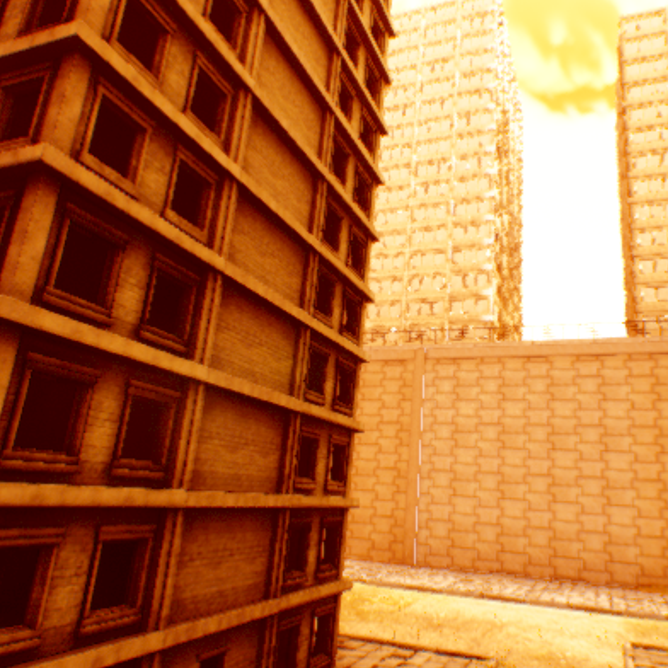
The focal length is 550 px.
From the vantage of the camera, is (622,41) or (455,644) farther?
(622,41)

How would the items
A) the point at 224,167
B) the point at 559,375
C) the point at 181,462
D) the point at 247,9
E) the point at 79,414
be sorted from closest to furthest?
the point at 79,414
the point at 181,462
the point at 224,167
the point at 247,9
the point at 559,375

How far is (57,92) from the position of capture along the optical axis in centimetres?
1207

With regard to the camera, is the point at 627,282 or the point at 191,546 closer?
the point at 191,546

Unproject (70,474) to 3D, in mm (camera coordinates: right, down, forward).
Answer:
(-5151, 2817, 11698)

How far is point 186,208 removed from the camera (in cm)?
1683

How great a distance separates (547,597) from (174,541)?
89.6 ft

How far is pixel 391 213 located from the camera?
6653 centimetres

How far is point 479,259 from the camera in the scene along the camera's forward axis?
59480mm

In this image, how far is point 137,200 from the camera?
13.4m

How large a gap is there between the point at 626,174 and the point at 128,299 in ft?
202

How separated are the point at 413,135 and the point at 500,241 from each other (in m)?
17.4

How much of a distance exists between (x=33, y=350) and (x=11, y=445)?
1776mm

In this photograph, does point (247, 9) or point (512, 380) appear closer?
point (247, 9)

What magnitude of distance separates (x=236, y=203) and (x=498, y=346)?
34515mm

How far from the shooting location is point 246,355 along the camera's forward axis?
17.0m

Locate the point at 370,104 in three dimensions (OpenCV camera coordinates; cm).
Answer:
(187, -1076, 2566)

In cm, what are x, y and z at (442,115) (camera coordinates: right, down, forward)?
(1383, -2737, 6711)

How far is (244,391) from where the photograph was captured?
16162 mm

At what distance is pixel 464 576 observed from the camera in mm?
39047

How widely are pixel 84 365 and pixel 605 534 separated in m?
39.4

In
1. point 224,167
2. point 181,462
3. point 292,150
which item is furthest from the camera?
point 292,150

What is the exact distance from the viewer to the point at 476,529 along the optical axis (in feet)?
140
